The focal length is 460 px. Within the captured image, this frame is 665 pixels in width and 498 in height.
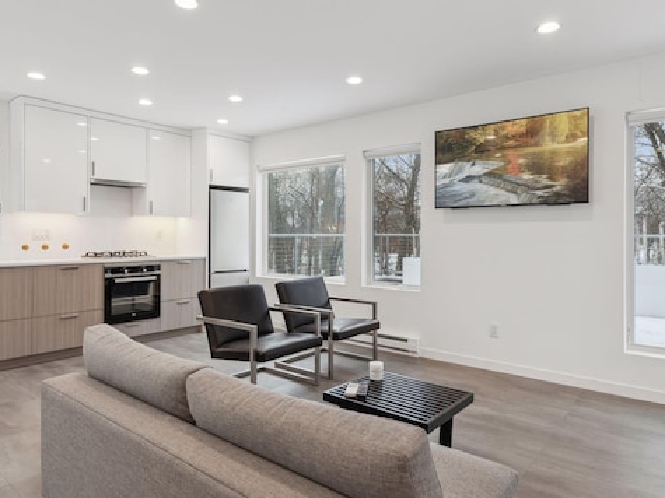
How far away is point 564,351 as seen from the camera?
150 inches

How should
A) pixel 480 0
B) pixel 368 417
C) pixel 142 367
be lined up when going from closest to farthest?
pixel 368 417
pixel 142 367
pixel 480 0

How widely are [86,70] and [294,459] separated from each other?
3.74 metres

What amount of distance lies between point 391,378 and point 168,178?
402 cm

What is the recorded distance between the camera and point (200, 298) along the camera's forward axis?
3544 mm

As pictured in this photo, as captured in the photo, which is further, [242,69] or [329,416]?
[242,69]

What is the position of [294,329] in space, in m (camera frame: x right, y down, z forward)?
(-0.33, 0.70, 4.06)

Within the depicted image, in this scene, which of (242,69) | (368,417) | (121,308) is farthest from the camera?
(121,308)

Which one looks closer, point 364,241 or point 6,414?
point 6,414

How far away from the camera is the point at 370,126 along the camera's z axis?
197 inches

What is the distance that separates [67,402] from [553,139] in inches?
146

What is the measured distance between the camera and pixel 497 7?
2.68 metres

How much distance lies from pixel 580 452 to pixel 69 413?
257cm

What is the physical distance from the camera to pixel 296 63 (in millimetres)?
3580

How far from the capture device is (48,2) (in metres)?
2.61

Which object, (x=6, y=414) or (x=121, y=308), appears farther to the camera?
(x=121, y=308)

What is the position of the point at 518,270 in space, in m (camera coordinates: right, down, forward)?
(1.61, 0.19, 4.02)

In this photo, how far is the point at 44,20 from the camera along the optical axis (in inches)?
112

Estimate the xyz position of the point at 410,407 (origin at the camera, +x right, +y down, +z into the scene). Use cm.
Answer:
(38, 76, 224)

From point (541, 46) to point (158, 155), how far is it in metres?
4.19

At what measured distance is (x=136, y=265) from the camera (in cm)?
501

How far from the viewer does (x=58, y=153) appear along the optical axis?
4.60 meters

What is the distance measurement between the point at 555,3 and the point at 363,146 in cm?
262
